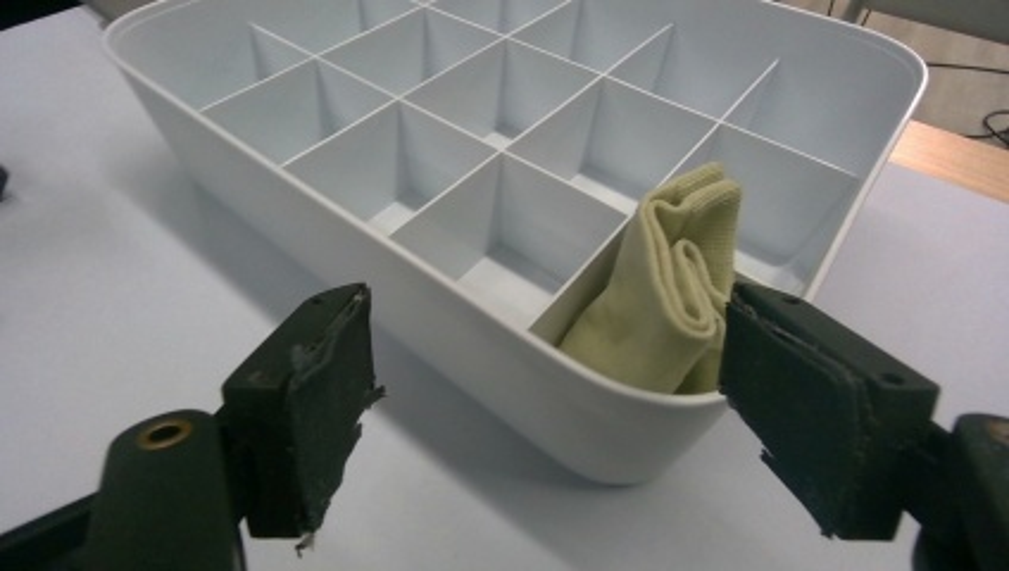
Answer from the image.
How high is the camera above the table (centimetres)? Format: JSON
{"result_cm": 18.9}

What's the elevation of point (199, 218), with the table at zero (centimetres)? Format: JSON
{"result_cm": 0.0}

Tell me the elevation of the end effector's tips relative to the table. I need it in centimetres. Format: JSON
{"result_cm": 9.7}

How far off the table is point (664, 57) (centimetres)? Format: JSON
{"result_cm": 3.9}

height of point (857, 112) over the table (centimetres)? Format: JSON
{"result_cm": 4.8}

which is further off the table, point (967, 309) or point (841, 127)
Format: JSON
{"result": "point (841, 127)"}

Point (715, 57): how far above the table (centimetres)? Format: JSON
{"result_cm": 4.7}

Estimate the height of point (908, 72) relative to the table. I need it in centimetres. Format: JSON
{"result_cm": 7.4}

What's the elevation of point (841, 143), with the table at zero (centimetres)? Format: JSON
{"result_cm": 3.2}

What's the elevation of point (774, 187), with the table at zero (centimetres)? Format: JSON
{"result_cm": 4.0}

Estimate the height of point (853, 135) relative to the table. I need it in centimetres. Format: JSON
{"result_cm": 3.8}

